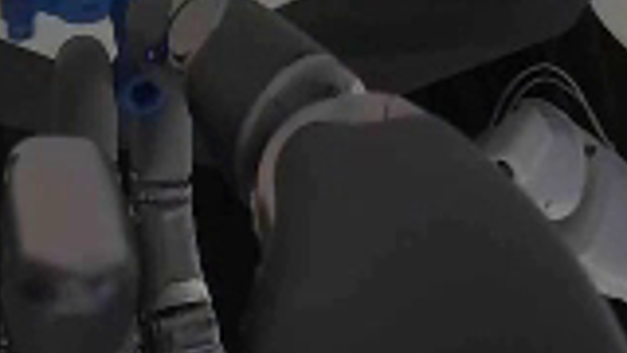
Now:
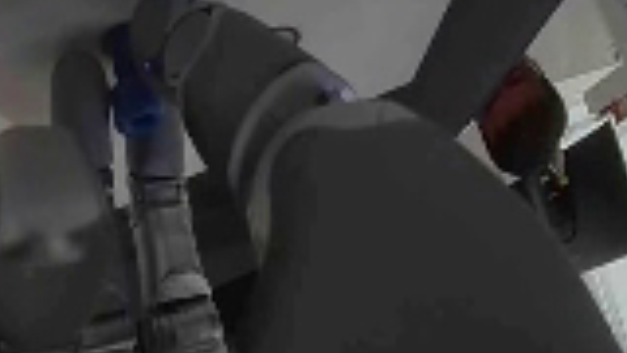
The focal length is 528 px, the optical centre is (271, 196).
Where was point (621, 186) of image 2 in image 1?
out of view
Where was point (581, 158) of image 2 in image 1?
out of view
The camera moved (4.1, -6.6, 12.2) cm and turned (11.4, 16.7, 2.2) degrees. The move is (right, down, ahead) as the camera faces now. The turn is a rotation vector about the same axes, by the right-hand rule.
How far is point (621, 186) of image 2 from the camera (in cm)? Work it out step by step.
Match in image 1: out of view, so can't triangulate
Estimated depth ≈ 138.2 cm
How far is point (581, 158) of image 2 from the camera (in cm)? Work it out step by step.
Match in image 1: out of view, so can't triangulate
Estimated depth ≈ 148.5 cm
